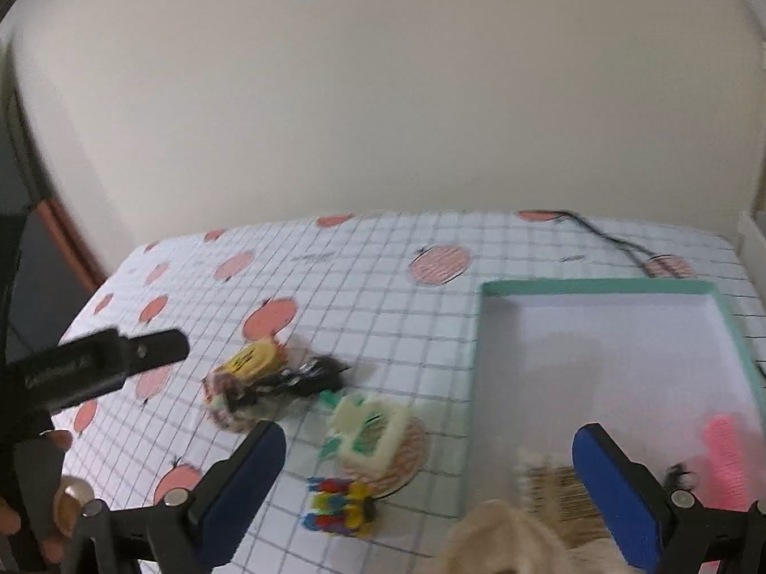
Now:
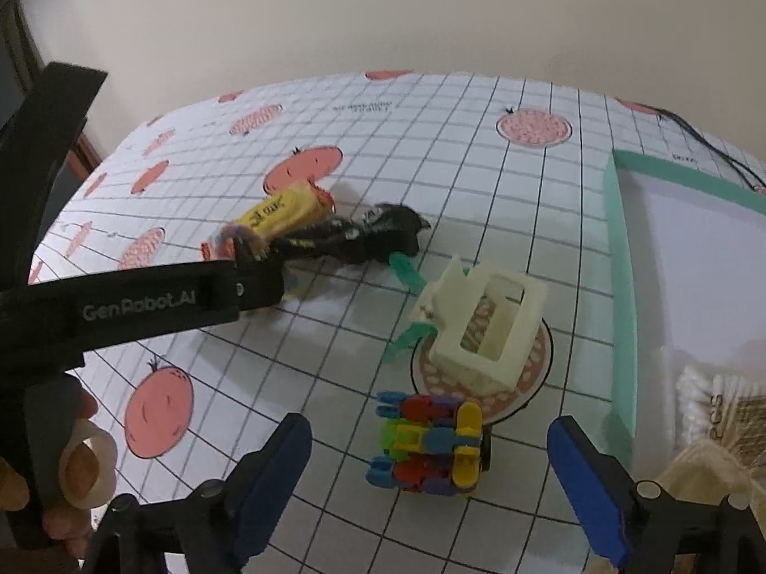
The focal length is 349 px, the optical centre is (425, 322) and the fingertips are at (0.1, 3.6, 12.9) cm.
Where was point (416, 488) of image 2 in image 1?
[327, 530]
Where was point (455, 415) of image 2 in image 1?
[346, 489]
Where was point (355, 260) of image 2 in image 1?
[303, 394]
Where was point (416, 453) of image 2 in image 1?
[326, 510]
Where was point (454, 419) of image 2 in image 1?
[346, 491]
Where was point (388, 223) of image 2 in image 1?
[319, 370]
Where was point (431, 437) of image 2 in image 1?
[331, 501]
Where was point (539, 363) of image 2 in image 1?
[418, 456]
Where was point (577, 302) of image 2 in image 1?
[446, 411]
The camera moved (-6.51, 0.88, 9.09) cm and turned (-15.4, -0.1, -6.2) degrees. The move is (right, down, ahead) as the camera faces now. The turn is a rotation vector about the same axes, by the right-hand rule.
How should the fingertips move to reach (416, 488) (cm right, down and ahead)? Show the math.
Same point in image 1: (327, 530)
Lens distortion: too large to triangulate
Estimated depth ≈ 11.1 cm
Right of the camera ≈ -0.3 cm
Down from the camera ≈ 5.7 cm
From the fingertips = (right, down, depth) − fingertips = (-0.3, 5.7, 11.1) − (0.1, 3.6, 12.9) = (-0.4, 2.1, -1.8) cm
Between the fingers? maybe
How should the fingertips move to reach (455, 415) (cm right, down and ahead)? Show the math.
Same point in image 1: (346, 489)
Lens distortion: too large to triangulate
Estimated depth ≈ 12.0 cm
Right of the camera = (x − centre x) × depth ÷ focal length = (455 − 425) × 12.0 ÷ 349 = 1.0 cm
Down from the camera = (y − centre y) × depth ÷ focal length = (415 − 322) × 12.0 ÷ 349 = 3.2 cm
From the fingertips = (right, down, depth) − fingertips = (1.0, 3.2, 12.0) − (0.1, 3.6, 12.9) = (0.9, -0.4, -0.9) cm
Between the fingers? yes
